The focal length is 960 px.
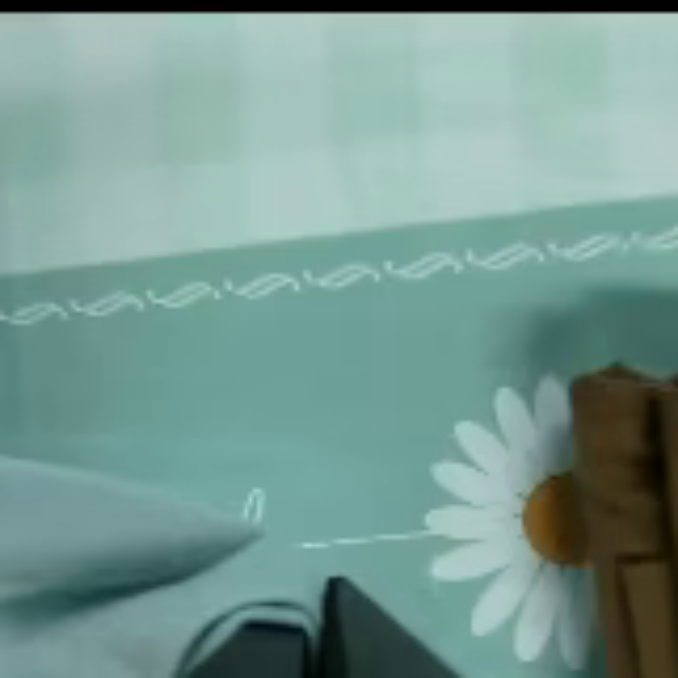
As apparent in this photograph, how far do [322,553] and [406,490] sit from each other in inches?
1.83

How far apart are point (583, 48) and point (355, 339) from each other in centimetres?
15.8

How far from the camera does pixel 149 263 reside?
0.433m

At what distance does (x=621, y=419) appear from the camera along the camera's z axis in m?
0.351

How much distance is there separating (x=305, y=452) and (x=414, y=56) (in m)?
0.180

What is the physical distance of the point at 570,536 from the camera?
411 mm

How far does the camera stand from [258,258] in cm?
43.1

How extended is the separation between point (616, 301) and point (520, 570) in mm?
122

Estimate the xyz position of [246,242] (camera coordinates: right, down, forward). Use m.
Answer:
(-0.041, -0.043, 0.432)

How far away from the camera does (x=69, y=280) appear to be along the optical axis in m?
0.434

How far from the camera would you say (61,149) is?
0.441 m

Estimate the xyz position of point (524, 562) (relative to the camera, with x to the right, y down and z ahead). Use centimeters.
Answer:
(8.0, 9.6, 41.2)

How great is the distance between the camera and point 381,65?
1.433ft

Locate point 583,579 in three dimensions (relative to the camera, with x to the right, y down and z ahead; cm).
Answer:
(10.4, 10.3, 40.9)

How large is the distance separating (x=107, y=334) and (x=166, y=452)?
0.195ft

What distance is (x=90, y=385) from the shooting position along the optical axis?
0.429 metres

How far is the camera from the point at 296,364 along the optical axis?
425 mm

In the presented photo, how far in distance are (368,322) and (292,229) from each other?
53mm
